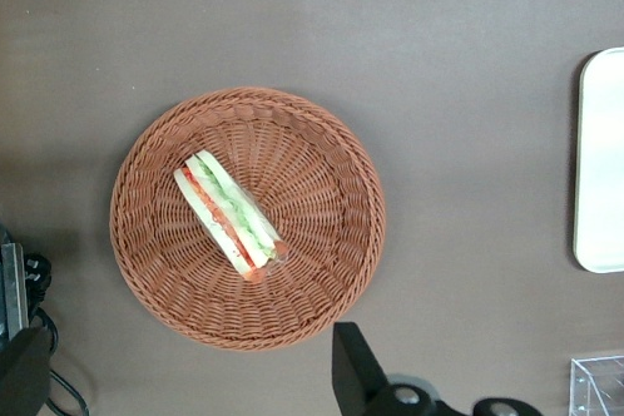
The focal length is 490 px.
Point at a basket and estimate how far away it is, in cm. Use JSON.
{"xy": [320, 273], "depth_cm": 57.1}
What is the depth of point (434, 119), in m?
0.554
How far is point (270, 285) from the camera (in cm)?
57.8
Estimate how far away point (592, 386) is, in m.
0.622
